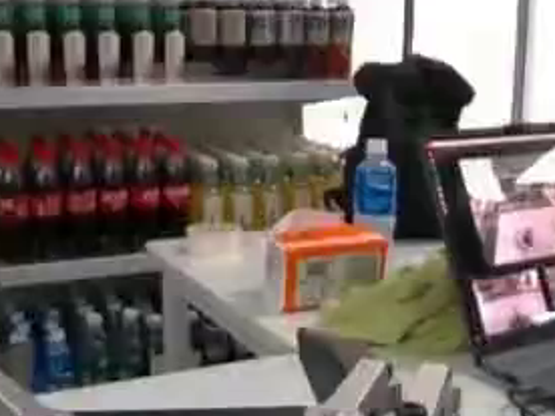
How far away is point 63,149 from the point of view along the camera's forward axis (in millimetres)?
1395

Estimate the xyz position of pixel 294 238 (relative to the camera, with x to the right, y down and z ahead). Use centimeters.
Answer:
(1.9, 4.0, 89.6)

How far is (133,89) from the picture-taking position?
4.464ft

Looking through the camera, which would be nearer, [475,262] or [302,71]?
[475,262]

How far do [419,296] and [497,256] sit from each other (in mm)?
91

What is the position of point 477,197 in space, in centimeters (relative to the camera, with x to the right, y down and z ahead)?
(21.0, -1.1, 76.8)

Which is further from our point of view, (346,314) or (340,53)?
(340,53)

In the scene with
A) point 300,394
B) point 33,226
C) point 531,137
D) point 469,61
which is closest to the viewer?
point 300,394

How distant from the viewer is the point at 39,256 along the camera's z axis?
1311 mm

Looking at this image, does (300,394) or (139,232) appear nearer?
(300,394)

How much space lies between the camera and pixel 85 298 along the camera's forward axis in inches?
59.53

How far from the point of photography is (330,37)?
1.603m

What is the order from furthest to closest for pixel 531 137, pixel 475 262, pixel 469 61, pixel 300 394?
1. pixel 469 61
2. pixel 531 137
3. pixel 475 262
4. pixel 300 394

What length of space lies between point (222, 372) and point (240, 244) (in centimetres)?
53.0

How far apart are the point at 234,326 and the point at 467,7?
1.924m

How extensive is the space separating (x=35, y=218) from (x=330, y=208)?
61.7 centimetres

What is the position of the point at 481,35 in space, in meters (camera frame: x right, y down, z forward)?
(0.719, -0.623, 2.571)

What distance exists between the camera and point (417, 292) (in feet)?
2.552

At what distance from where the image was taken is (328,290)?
892mm

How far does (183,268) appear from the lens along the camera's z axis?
107.5 cm

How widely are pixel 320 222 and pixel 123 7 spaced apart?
715 millimetres

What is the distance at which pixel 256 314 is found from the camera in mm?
868

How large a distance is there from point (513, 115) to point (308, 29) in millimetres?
1362
